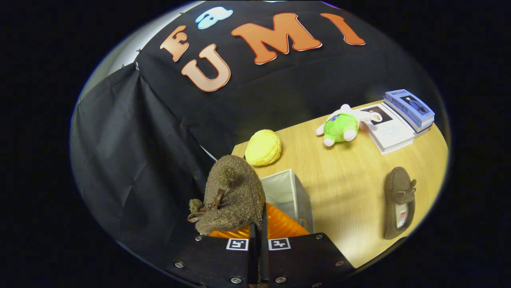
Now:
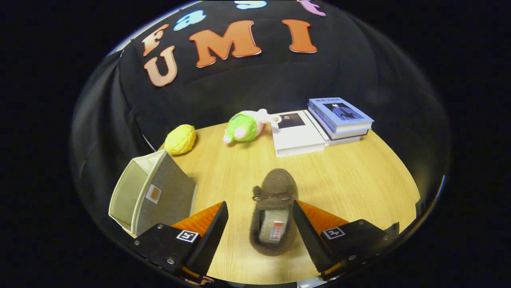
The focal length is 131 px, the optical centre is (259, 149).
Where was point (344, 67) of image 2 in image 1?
[387, 58]
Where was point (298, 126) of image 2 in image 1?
[388, 121]
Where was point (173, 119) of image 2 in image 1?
[235, 125]
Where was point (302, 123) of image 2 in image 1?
[389, 118]
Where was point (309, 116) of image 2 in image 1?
[390, 110]
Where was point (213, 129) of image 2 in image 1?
[294, 132]
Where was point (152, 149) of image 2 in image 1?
[213, 160]
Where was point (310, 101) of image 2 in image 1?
[387, 94]
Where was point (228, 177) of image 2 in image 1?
[346, 184]
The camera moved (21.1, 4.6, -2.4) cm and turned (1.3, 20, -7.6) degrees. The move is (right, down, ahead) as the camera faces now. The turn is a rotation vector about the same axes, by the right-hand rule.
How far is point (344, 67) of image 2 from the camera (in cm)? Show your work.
Match in image 1: (387, 58)
Lens distortion: too large to triangulate
Depth by eye ~ 48.5 cm
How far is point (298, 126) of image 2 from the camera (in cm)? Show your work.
Match in image 1: (388, 121)
Lens distortion: too large to triangulate
Depth by eye ~ 46.6 cm
